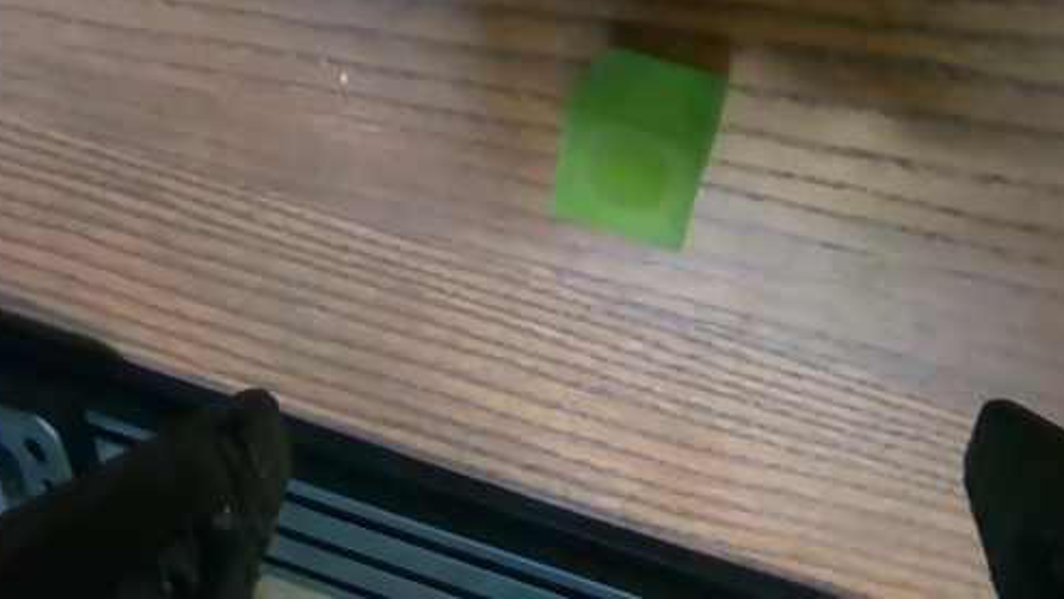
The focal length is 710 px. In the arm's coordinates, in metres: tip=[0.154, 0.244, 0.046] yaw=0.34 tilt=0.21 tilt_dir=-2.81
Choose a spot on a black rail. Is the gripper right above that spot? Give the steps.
Black rail: pixel (366, 535)
Going straight down, the gripper lands at: (691, 217)
Gap right in the picture ≈ -0.097 m
Gap up in the picture ≈ -0.126 m
Picture right, in the arm's axes = (cos(yaw), sin(yaw)) = (cos(0.34), sin(0.34)) = (0.943, 0.333)
Picture up, in the arm's axes = (-sin(yaw), cos(yaw)) = (-0.333, 0.943)
Move = gap right × picture right + gap up × picture up = -0.097 × (0.943, 0.333) + (-0.126) × (-0.333, 0.943) = (-0.050, -0.151) m
Target = tip + move = (0.154, 0.244) + (-0.050, -0.151) = (0.104, 0.093) m
Distance to move = √((-0.050)² + (-0.151)²) = 0.159 m
Lined up (within 0.02 m)? 0.159 ≥ 0.02, so no
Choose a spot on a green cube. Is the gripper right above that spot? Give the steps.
Green cube: pixel (636, 148)
Going straight down, the gripper lands at: (691, 217)
Gap right in the picture ≈ -0.007 m
Gap up in the picture ≈ 0.027 m
Picture right, in the arm's axes = (cos(yaw), sin(yaw)) = (cos(0.34), sin(0.34)) = (0.943, 0.333)
Picture up, in the arm's axes = (-sin(yaw), cos(yaw)) = (-0.333, 0.943)
Move = gap right × picture right + gap up × picture up = -0.007 × (0.943, 0.333) + 0.027 × (-0.333, 0.943) = (-0.016, 0.023) m
Target = tip + move = (0.154, 0.244) + (-0.016, 0.023) = (0.138, 0.267) m
Distance to move = √((-0.016)² + 0.023²) = 0.028 m
Lined up (within 0.02 m)? 0.028 ≥ 0.02, so no
